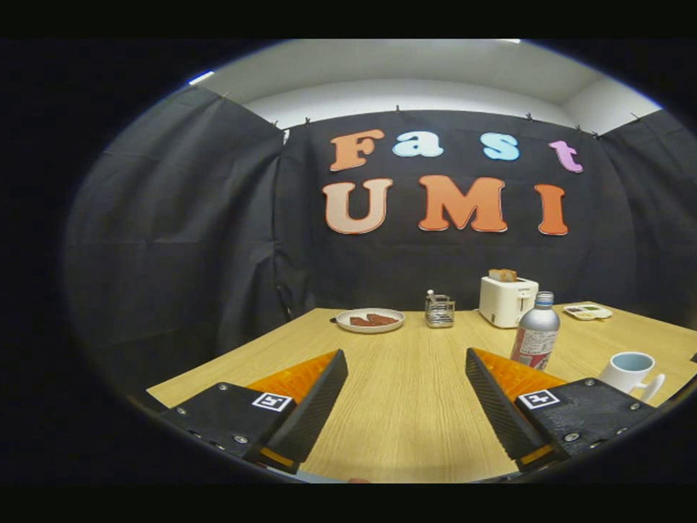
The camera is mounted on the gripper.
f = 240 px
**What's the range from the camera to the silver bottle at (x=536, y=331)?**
From the lens, the silver bottle at (x=536, y=331) is about 0.225 metres away.

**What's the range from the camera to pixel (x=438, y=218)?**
From the lens, pixel (x=438, y=218) is about 0.764 metres away.

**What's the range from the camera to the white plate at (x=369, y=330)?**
From the lens, the white plate at (x=369, y=330) is about 0.573 metres away.

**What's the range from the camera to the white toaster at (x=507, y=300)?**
From the lens, the white toaster at (x=507, y=300) is about 0.470 metres away.

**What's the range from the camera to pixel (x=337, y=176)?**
From the lens, pixel (x=337, y=176) is about 0.888 metres away.

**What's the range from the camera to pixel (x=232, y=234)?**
From the lens, pixel (x=232, y=234) is about 0.821 metres away.

